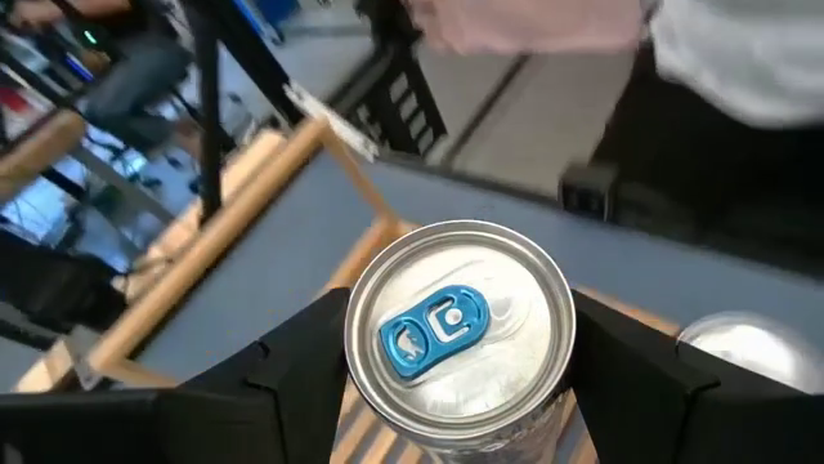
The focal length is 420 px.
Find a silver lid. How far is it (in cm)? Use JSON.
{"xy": [493, 380], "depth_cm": 10.0}
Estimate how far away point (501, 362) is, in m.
0.102
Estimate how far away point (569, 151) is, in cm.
148.9
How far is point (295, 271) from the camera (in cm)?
54.9
